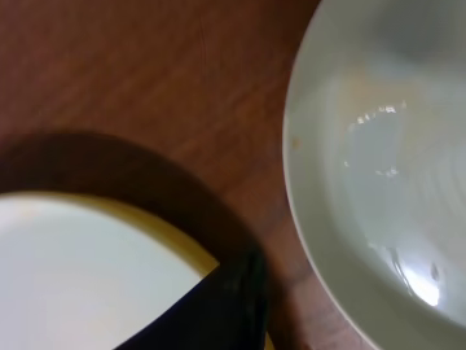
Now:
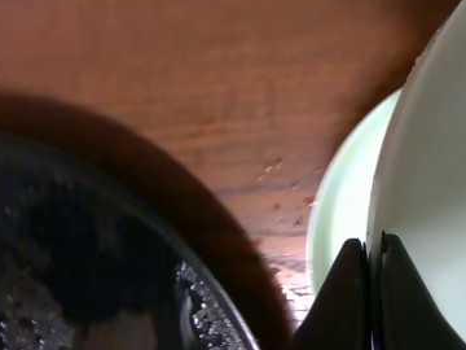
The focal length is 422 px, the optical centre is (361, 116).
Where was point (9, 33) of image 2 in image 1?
out of view
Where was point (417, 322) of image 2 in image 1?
on the gripper
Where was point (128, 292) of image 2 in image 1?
out of view
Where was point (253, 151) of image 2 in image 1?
out of view
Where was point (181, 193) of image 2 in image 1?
out of view
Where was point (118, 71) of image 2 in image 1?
out of view
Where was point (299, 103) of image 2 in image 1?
out of view
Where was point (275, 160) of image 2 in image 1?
out of view
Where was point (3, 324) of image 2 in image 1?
out of view
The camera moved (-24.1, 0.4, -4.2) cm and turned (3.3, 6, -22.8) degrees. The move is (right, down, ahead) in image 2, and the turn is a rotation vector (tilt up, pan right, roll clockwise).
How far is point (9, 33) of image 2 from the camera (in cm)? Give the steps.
In image 1: out of view, so can't triangulate
Estimated depth ≈ 23.0 cm
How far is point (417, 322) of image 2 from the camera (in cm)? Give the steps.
In image 1: it moves with the camera, so can't triangulate
Estimated depth ≈ 5.9 cm
